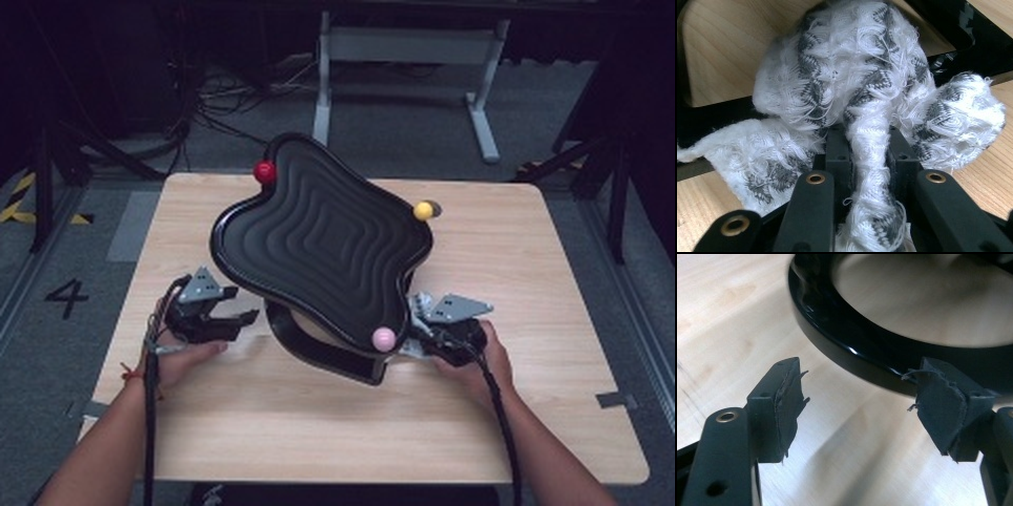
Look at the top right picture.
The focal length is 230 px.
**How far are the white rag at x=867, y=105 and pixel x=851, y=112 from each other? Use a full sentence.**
The 3D distance between the white rag at x=867, y=105 and pixel x=851, y=112 comes to 0.6 centimetres.

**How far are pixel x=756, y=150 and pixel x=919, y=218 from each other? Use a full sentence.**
The 3D distance between pixel x=756, y=150 and pixel x=919, y=218 comes to 6.0 centimetres.

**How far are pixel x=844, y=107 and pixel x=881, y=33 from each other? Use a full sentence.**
The 3D distance between pixel x=844, y=107 and pixel x=881, y=33 comes to 3.1 centimetres.

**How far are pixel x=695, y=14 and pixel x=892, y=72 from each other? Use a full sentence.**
The 3D distance between pixel x=695, y=14 and pixel x=892, y=72 comes to 15.9 centimetres.

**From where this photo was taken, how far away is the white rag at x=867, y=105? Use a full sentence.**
From the viewpoint of this photo, the white rag at x=867, y=105 is 8.2 centimetres away.

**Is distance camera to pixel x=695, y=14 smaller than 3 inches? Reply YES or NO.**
NO

